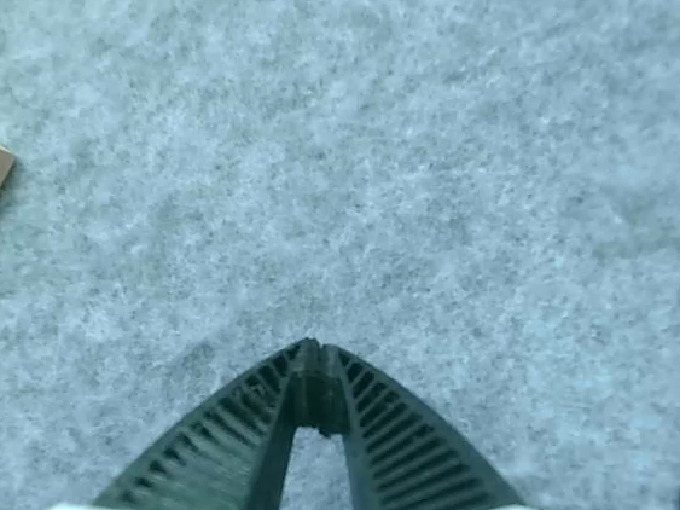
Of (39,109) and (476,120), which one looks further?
(39,109)

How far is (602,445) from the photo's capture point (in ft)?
0.39

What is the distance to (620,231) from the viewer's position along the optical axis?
12.6 centimetres

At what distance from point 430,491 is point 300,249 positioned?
0.07 m

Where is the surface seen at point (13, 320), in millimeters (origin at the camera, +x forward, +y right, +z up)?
(162, -95, -19)

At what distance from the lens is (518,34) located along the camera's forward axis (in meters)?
0.14

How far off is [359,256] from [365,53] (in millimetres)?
54

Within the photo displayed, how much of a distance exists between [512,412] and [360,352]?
38 millimetres

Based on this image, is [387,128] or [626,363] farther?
[387,128]

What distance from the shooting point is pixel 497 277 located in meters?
0.13

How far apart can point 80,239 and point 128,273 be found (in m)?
0.02

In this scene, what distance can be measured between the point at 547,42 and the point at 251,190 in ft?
0.28

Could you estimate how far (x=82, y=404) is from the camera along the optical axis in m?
0.15

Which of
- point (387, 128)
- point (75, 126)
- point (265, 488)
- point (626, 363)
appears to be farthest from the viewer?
point (75, 126)

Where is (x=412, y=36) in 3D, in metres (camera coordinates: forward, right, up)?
(0.143, 0.019, 0.057)

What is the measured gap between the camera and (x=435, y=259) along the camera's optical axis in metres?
0.14

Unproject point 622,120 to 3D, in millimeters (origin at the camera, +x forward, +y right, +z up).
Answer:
(129, 67, 32)

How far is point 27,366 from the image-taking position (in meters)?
0.16

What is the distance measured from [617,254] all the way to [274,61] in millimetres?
102

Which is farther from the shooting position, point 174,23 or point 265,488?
point 174,23

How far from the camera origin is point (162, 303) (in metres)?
0.15

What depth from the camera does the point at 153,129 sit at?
0.519ft

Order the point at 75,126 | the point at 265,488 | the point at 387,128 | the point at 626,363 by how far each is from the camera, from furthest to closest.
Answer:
the point at 75,126 > the point at 387,128 > the point at 626,363 > the point at 265,488
